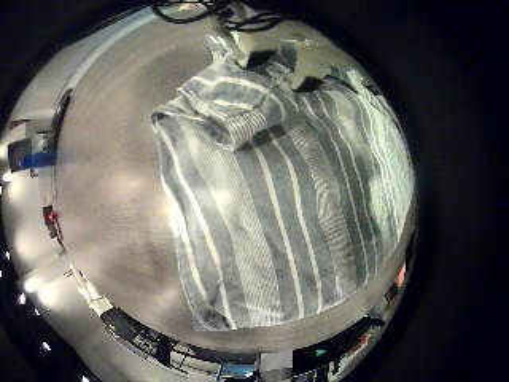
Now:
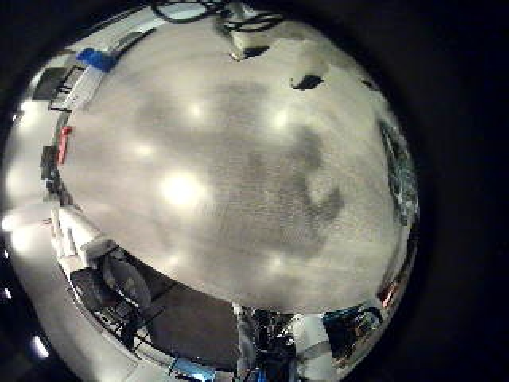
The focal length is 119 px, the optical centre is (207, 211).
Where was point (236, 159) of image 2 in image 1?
[118, 275]
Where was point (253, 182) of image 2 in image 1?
[130, 288]
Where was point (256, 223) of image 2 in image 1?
[146, 307]
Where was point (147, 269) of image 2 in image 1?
hidden
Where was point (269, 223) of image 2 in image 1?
[151, 309]
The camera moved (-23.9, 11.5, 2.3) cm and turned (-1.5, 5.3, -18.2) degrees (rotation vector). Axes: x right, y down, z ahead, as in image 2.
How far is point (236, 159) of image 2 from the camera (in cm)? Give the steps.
Match in image 1: (118, 275)
Lens distortion: too large to triangulate
Estimated depth ≈ 13.1 cm
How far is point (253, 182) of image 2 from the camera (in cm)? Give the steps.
Match in image 1: (130, 288)
Lens distortion: too large to triangulate
Estimated depth ≈ 13.0 cm
